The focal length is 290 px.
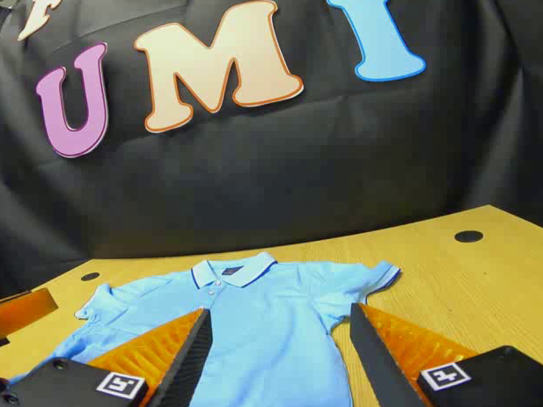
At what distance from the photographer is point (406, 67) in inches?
18.73

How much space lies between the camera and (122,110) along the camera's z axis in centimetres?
55.9

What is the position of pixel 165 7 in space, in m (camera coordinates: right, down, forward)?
(-0.278, -0.561, 0.513)

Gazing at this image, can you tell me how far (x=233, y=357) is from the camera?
259mm

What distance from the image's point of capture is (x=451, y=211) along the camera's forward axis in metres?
0.564

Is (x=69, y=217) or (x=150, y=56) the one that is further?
(x=69, y=217)

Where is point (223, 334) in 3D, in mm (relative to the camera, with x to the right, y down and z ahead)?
(-60, 184, 309)

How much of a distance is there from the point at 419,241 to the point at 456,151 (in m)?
0.256

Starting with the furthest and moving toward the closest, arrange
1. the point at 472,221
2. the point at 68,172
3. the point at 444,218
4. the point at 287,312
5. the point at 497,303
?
the point at 68,172 → the point at 444,218 → the point at 472,221 → the point at 287,312 → the point at 497,303

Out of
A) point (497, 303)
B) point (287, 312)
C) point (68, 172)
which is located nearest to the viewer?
point (497, 303)

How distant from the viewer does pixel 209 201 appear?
0.610 meters

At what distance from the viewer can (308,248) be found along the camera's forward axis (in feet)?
1.844

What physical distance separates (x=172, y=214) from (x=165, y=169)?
0.122 meters

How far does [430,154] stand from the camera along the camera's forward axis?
0.523 m

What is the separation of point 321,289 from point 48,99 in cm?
84.7

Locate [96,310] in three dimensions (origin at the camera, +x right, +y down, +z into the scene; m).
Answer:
(-0.304, 0.216, 0.388)

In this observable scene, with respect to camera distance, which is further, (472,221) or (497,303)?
(472,221)

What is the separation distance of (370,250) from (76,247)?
0.766m

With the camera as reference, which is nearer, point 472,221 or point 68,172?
point 472,221

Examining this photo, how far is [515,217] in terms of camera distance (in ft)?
1.319

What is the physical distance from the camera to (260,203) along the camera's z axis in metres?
0.598

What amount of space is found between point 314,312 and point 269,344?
7.9 cm

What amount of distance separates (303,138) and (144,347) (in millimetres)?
510
